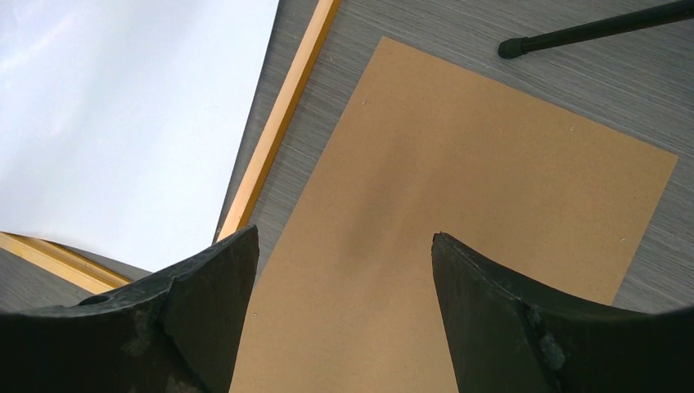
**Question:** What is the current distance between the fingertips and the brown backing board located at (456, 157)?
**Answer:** 235 mm

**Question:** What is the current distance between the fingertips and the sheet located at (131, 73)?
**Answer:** 395 mm

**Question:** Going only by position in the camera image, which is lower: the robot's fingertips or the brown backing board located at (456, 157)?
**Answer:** the robot's fingertips

